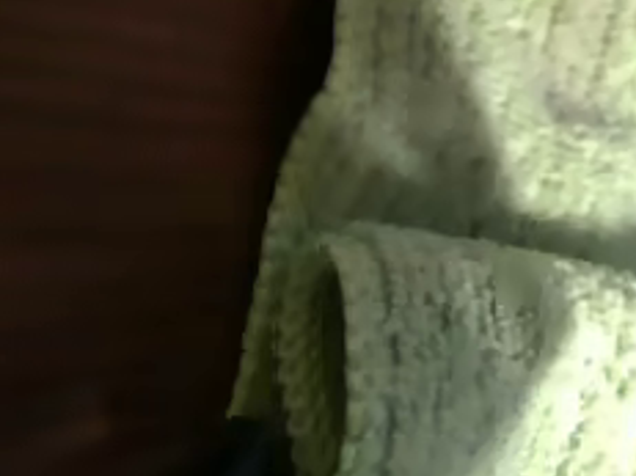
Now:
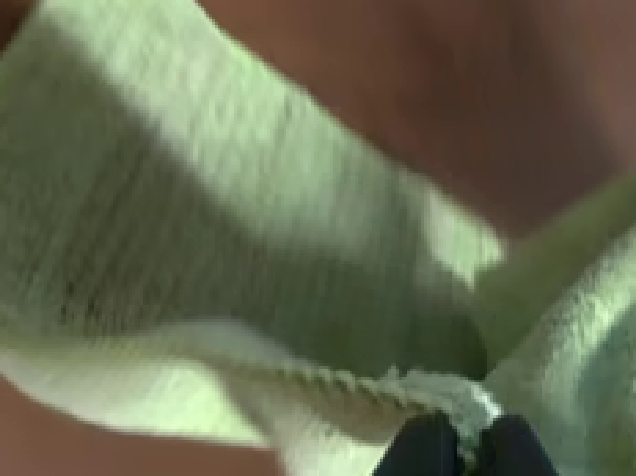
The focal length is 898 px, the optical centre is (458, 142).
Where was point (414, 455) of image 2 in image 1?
on the gripper
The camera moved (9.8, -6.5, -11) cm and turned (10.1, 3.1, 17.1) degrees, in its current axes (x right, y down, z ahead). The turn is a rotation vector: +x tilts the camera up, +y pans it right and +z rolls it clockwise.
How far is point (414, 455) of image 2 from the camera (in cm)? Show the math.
Same point in image 1: it moves with the camera, so can't triangulate
Depth by eye ≈ 8.1 cm
